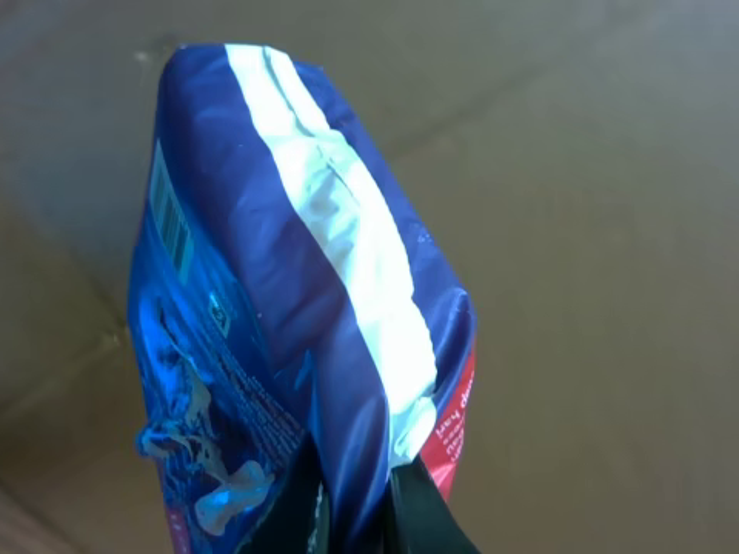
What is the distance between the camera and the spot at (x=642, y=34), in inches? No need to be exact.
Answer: Roughly 9 in.
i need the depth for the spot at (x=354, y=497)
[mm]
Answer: It's about 67 mm away.
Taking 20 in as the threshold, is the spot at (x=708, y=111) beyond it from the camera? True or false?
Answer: False.
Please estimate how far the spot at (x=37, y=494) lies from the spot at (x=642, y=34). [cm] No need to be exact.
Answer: Roughly 42 cm.
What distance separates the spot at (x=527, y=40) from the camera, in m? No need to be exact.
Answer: Depth: 0.23 m.
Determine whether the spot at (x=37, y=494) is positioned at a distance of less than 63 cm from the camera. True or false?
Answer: True.
